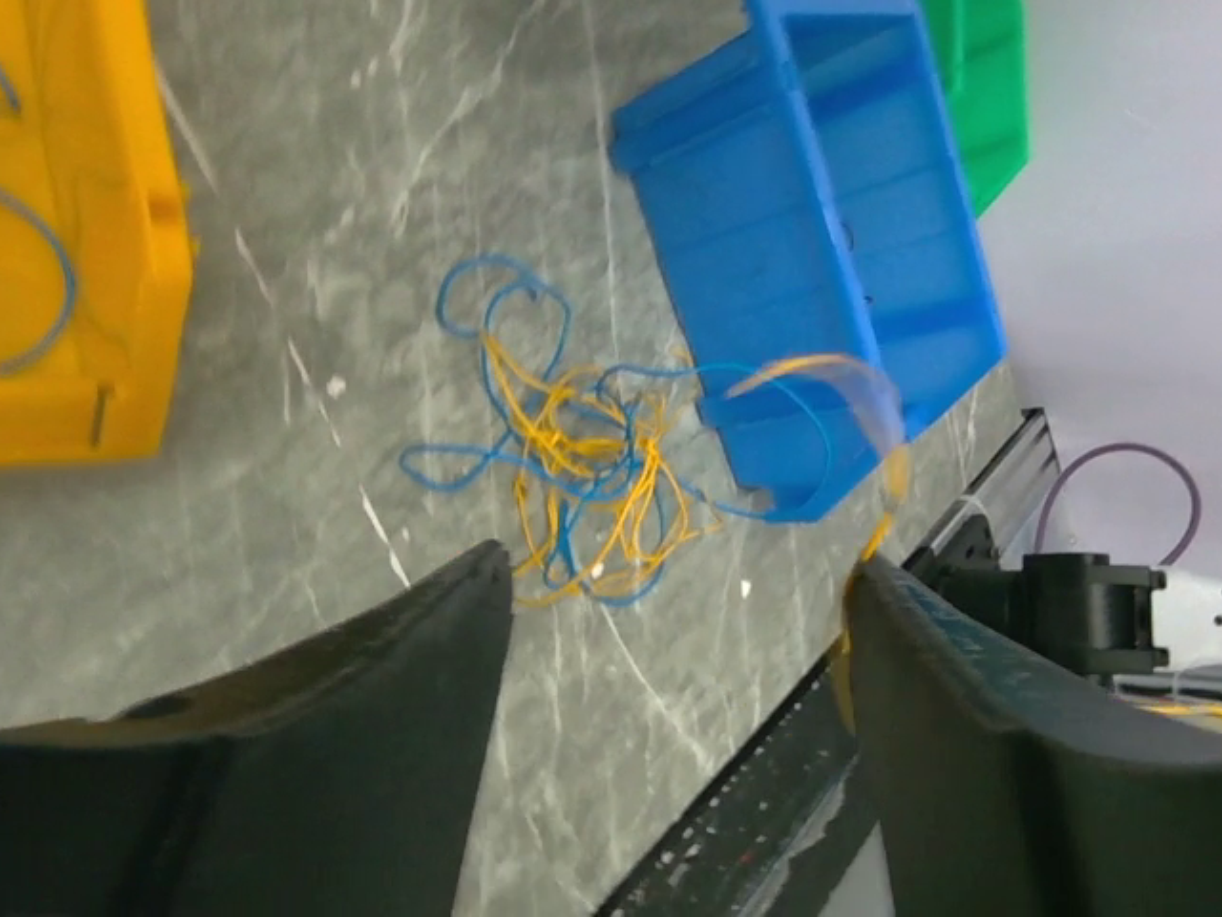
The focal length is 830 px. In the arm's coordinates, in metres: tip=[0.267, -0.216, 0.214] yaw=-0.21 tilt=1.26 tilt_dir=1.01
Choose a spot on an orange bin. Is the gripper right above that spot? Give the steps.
Orange bin: at (50, 249)
Going straight down, the gripper lands at: (272, 597)
Error right in the picture: about -0.078 m
Error up in the picture: about 0.098 m
Picture right, in the arm's axes = (cos(yaw), sin(yaw)) = (cos(-0.21), sin(-0.21)) = (0.978, -0.208)
Picture up, in the arm's axes = (-sin(yaw), cos(yaw)) = (0.208, 0.978)
Move = error right * picture right + error up * picture up = -0.078 * (0.978, -0.208) + 0.098 * (0.208, 0.978) = (-0.056, 0.112) m
New position = tip + move = (0.267, -0.216) + (-0.056, 0.112) = (0.211, -0.104) m
Distance to move = sqrt((-0.056)^2 + 0.112^2) = 0.125 m
Lined up (within 0.02 m)? 0.125 >= 0.02, so no
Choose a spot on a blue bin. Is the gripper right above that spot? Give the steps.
Blue bin: at (785, 151)
Going straight down, the gripper lands at: (272, 597)
Error right in the picture: about 0.147 m
Error up in the picture: about 0.195 m
Picture right, in the arm's axes = (cos(yaw), sin(yaw)) = (cos(-0.21), sin(-0.21)) = (0.978, -0.208)
Picture up, in the arm's axes = (-sin(yaw), cos(yaw)) = (0.208, 0.978)
Move = error right * picture right + error up * picture up = 0.147 * (0.978, -0.208) + 0.195 * (0.208, 0.978) = (0.184, 0.160) m
New position = tip + move = (0.267, -0.216) + (0.184, 0.160) = (0.451, -0.056) m
Distance to move = sqrt(0.184^2 + 0.160^2) = 0.244 m
Lined up (within 0.02 m)? 0.244 >= 0.02, so no
